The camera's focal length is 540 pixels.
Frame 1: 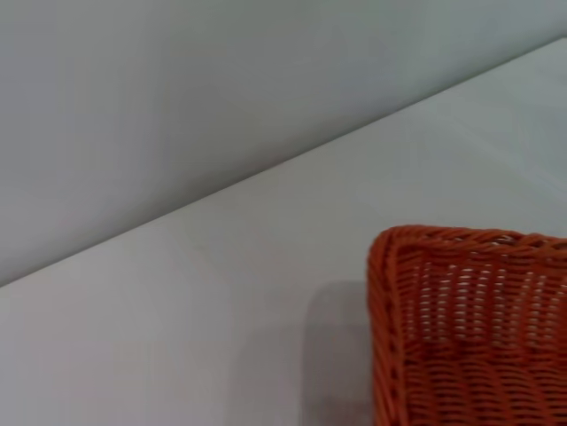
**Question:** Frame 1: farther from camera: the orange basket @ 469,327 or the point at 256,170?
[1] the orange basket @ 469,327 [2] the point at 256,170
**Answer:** 2

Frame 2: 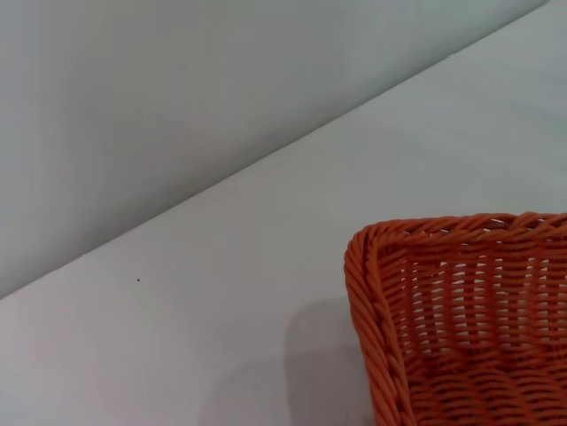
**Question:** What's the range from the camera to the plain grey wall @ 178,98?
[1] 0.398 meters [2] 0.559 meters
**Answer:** 1

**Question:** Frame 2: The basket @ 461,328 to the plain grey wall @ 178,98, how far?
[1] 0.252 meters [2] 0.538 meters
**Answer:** 1

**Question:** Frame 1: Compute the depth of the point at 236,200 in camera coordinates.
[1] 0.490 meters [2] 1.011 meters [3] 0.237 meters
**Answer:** 1

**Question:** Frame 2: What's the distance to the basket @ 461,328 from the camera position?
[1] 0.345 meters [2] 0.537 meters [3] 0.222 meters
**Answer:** 1

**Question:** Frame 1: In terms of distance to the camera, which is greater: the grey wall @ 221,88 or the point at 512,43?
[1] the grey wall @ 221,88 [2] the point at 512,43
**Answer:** 2

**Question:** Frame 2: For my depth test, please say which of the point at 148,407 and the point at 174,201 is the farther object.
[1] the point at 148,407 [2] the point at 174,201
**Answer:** 2

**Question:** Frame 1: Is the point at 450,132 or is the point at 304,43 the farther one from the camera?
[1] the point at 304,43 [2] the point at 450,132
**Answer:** 2

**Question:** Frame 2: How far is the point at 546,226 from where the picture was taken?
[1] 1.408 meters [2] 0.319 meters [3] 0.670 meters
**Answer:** 2

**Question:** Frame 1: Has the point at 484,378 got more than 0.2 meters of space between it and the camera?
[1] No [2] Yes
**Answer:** 2

